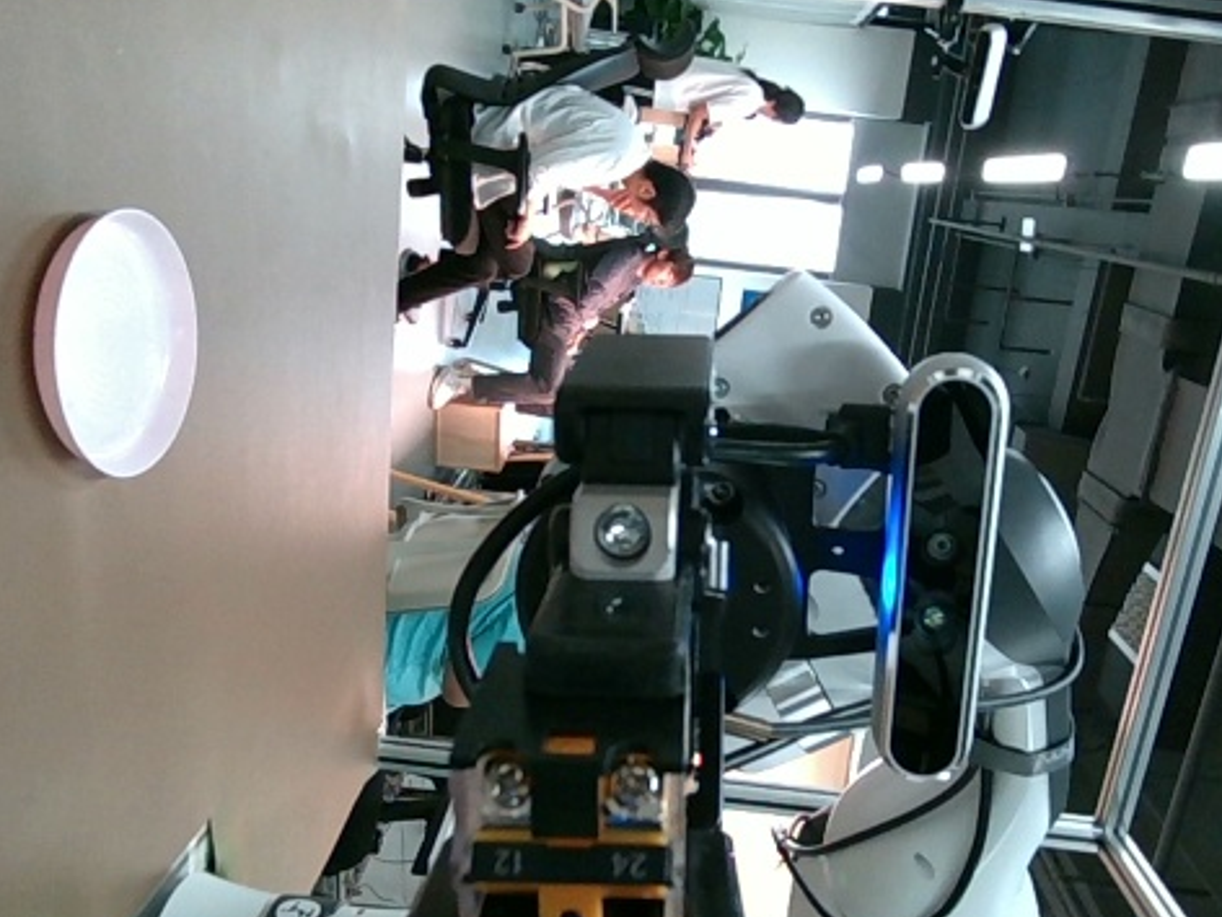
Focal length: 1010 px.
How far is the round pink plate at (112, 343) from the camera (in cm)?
69.1
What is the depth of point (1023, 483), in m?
0.372
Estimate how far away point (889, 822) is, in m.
0.560
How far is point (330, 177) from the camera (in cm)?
108.9
